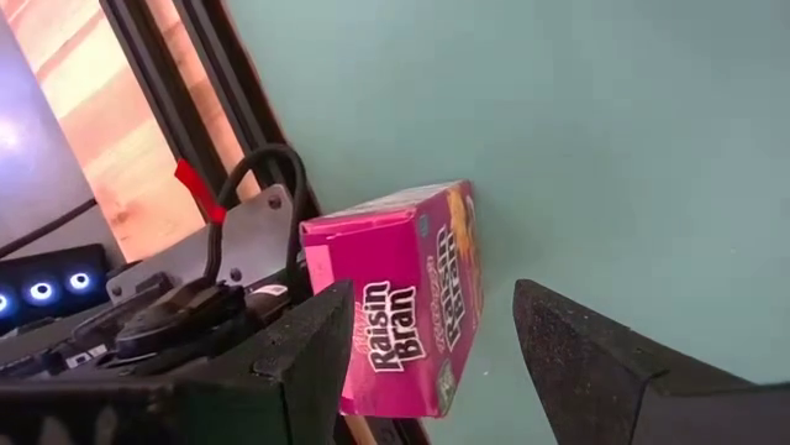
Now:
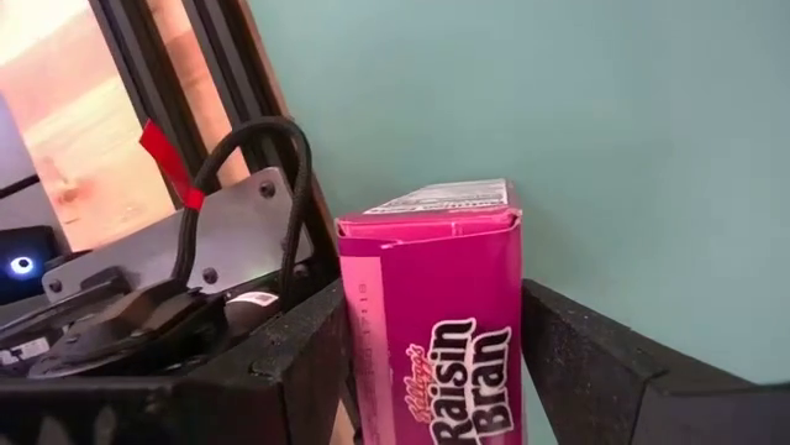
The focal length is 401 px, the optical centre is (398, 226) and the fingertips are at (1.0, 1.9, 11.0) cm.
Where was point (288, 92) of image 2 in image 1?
[285, 121]
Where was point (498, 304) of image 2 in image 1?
[406, 272]
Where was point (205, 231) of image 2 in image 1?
[229, 239]
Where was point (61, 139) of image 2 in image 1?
[112, 171]
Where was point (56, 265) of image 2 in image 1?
[115, 274]
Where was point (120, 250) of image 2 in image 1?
[164, 259]
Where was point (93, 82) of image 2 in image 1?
[134, 124]
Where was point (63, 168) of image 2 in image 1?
[115, 195]
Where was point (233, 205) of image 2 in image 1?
[249, 217]
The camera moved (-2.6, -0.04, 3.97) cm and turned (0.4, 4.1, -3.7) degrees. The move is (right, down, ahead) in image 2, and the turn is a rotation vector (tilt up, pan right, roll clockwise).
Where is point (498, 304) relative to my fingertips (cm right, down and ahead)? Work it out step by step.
Match in image 1: (406, 272)
Lens distortion: small
Without the rotation = (406, 272) rotated by (-0.4, -4.1, 3.7) degrees = (374, 274)
Parallax in x = 374 − 498 = -124 px
Pixels from centre = 374 − 398 = -24 px
Depth = (focal length × move right − pixels from centre × move ahead) / parallax = (401 × (-2.6) − (-24) × 3.97) / (-124) = (-1042.6 − (-95.28)) / (-124) = -947.32 / (-124) = 7.6 cm
Right of the camera = (x − centre x) × depth / focal length = (498 − 398) × 7.6 / 401 = 1.9 cm
Down from the camera = (y − centre y) × depth / focal length = (304 − 226) × 7.6 / 401 = 1.5 cm
Offset = (right, down, depth) − fingertips = (1.9, 1.5, 7.6) − (1.0, 1.9, 11.0) = (0.9, -0.4, -3.4) cm
Between the fingers? maybe
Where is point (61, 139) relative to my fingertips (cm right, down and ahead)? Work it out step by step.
Match in image 1: (112, 171)
Lens distortion: small
Without the rotation = (112, 171) rotated by (-0.4, -4.1, 3.7) degrees = (71, 151)
Parallax in y = 151 − 139 = 12 px
Pixels from centre = 151 − 226 = -75 px
Depth = (focal length × move down − pixels from centre × move ahead) / parallax = (401 × (-0.04) − (-75) × 3.97) / 12 = (-16.04 − (-297.75)) / 12 = 281.71 / 12 = 23.5 cm
Right of the camera ≈ -20.0 cm
Down from the camera ≈ -5.2 cm
Offset = (right, down, depth) − fingertips = (-20.0, -5.2, 23.5) − (1.0, 1.9, 11.0) = (-21.0, -7.1, 12.5) cm
Between the fingers? no
